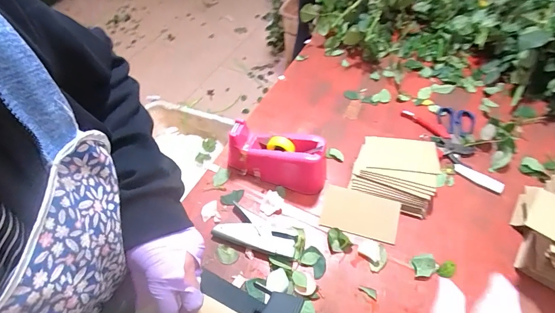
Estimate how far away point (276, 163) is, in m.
0.597
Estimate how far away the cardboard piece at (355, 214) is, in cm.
60.4
